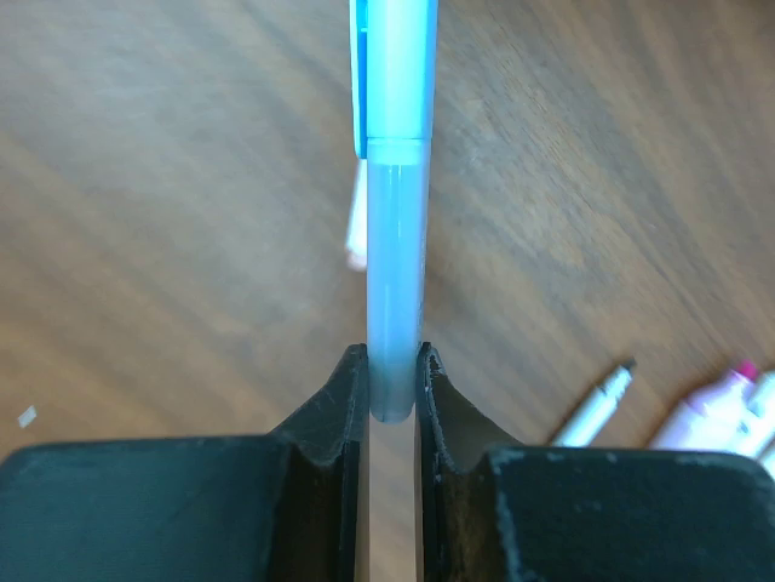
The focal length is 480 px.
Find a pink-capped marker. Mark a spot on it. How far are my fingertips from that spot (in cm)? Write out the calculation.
Where the fingertips would meet: pixel (392, 356), depth: about 14.9 cm
Pink-capped marker: pixel (704, 423), depth: about 18.4 cm
Forward = object depth - fingertip depth = 18.4 - 14.9 = 3.5 cm
Right of the fingertips: about 12.1 cm
Down from the fingertips: about 3.1 cm
Straight-line distance = sqrt(forward^2 + right^2 + down^2) = sqrt(3.5^2 + 12.1^2 + 3.1^2) = 13.0 cm
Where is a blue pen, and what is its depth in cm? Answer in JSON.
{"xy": [391, 30], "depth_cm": 10.4}
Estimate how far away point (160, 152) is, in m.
0.161
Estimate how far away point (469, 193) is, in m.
0.166
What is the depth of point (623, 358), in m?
0.186
